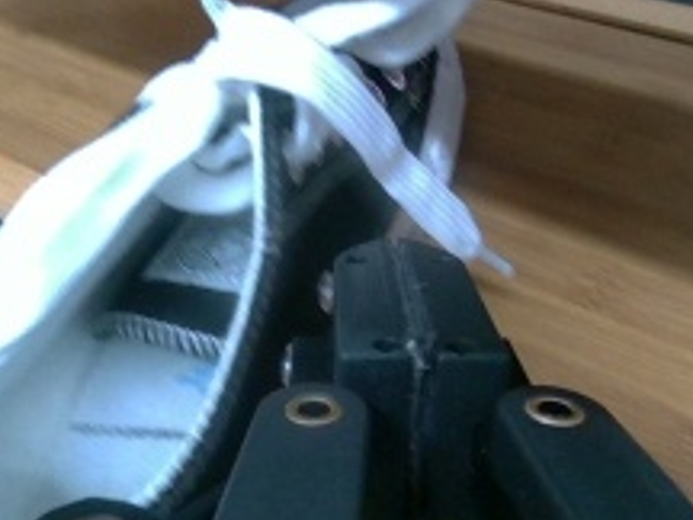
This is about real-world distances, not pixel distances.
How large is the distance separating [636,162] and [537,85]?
54 mm

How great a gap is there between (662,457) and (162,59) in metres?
0.249

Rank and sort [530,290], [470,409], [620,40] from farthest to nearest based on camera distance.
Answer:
[620,40] > [530,290] > [470,409]

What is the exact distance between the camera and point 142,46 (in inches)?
12.41

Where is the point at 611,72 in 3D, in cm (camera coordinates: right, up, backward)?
(10.2, 7.2, -27.3)

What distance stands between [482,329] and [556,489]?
0.085 feet

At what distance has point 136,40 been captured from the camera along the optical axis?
0.318 meters

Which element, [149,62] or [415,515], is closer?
[415,515]

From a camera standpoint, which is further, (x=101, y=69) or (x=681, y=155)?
(x=101, y=69)

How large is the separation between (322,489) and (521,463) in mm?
20

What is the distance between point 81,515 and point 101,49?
0.295m

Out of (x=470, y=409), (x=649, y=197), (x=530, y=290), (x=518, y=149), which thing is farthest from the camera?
(x=518, y=149)

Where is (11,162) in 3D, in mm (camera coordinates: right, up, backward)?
(-126, 37, -258)

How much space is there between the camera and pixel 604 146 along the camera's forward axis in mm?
246

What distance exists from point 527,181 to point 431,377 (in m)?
0.170

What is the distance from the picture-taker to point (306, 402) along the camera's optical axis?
7.5 centimetres

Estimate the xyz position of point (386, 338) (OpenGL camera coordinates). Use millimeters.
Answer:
(5, -9, -84)

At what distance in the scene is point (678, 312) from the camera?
7.76 inches

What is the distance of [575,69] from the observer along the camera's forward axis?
0.276 m

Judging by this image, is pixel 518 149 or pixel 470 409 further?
pixel 518 149

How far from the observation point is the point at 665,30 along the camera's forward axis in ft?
0.939

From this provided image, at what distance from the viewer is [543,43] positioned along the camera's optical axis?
29.1 centimetres

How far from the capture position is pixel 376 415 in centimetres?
8.2
